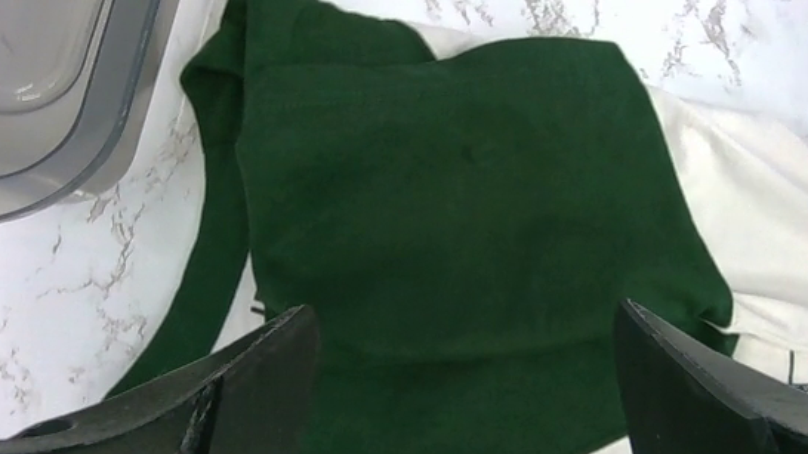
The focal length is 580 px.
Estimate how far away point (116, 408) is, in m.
0.08
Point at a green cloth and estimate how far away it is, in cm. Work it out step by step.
Position in the image: (465, 209)
Edges: (130, 369), (644, 91)
Apparent span = sqrt((644 - 130)^2 + (369 - 91)^2) = 584 px
Physical span ≈ 25.9 cm
Depth = focal length * physical span / apparent span = 580 * 25.9 / 584 = 25.7 cm
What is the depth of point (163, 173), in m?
0.26
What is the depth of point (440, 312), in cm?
25.5
